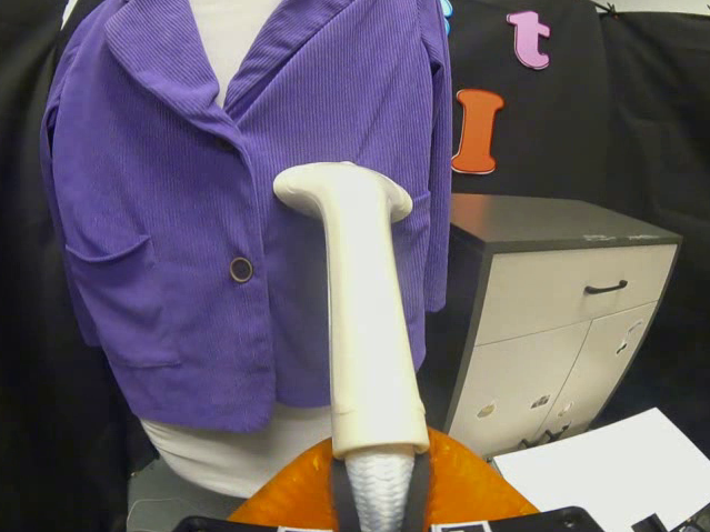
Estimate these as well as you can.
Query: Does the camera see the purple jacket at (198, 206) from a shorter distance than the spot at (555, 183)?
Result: Yes.
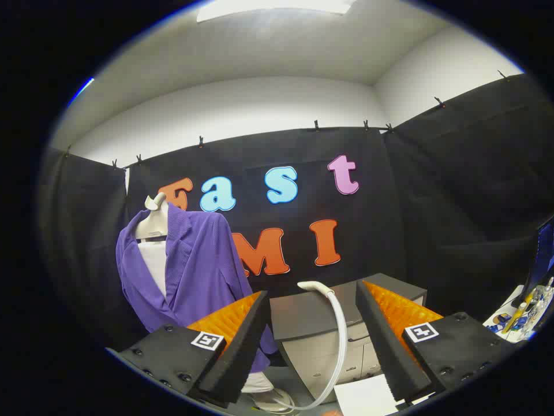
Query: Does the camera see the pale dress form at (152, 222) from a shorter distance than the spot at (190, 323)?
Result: No.
